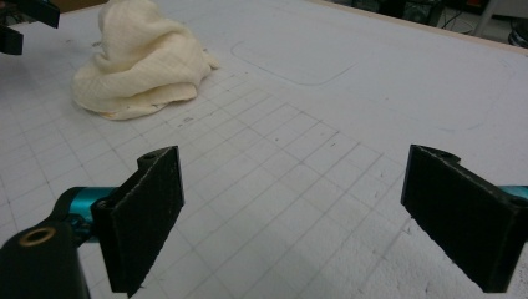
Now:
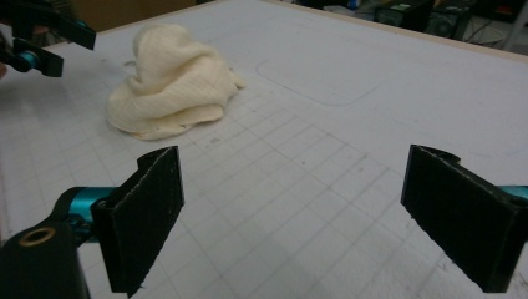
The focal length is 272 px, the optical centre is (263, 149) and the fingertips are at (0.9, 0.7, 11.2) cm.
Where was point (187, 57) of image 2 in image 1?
[157, 34]
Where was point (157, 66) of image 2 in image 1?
[125, 42]
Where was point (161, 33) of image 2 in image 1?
[128, 6]
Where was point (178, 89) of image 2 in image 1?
[147, 66]
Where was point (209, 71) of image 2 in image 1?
[181, 49]
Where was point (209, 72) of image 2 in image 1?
[181, 50]
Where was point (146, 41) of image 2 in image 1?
[112, 15]
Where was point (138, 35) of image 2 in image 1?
[104, 9]
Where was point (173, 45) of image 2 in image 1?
[142, 20]
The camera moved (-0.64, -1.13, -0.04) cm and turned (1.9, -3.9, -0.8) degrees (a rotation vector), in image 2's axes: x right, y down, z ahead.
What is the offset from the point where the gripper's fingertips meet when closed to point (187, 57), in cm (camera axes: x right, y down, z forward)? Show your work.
Match in image 1: (157, 34)
Lens distortion: small, but there's too little parallax to triangulate reliably
Depth ~ 24.6 cm
Right of the camera = (x - centre x) * depth / focal length = (187 - 263) * 24.6 / 272 = -6.9 cm
Down from the camera = (y - centre y) * depth / focal length = (57 - 149) * 24.6 / 272 = -8.3 cm
From the fingertips = (right, down, depth) - fingertips = (-6.9, -8.3, 24.6) - (0.9, 0.7, 11.2) = (-7.8, -9.0, 13.4) cm
Between the fingers? no
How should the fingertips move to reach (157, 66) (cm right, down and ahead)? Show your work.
Match in image 1: (125, 42)
Lens distortion: small, but there's too little parallax to triangulate reliably
Depth ~ 23.7 cm
Right of the camera = (x - centre x) * depth / focal length = (157 - 263) * 23.7 / 272 = -9.2 cm
Down from the camera = (y - centre y) * depth / focal length = (66 - 149) * 23.7 / 272 = -7.2 cm
From the fingertips = (right, down, depth) - fingertips = (-9.2, -7.2, 23.7) - (0.9, 0.7, 11.2) = (-10.1, -7.9, 12.5) cm
Between the fingers? no
